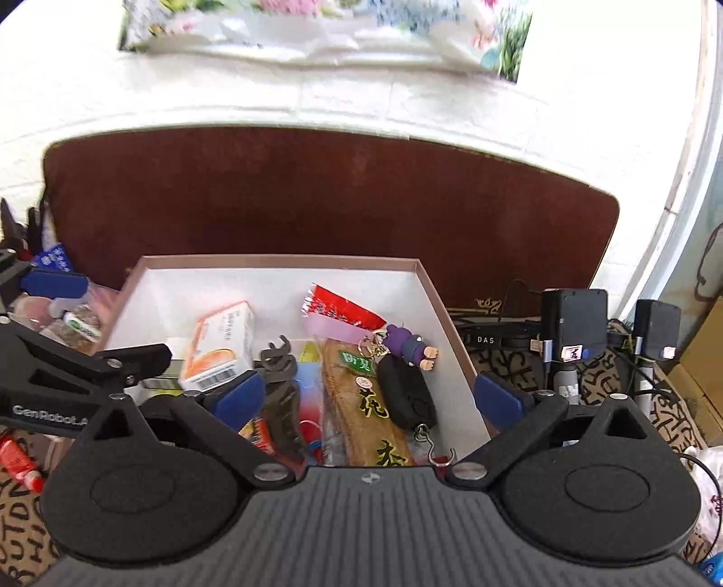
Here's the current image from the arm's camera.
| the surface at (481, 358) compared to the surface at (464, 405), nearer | the surface at (464, 405) |
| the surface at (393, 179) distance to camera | 36.0 centimetres |
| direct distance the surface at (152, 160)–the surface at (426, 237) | 34.3 centimetres |
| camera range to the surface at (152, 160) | 30.3 centimetres |
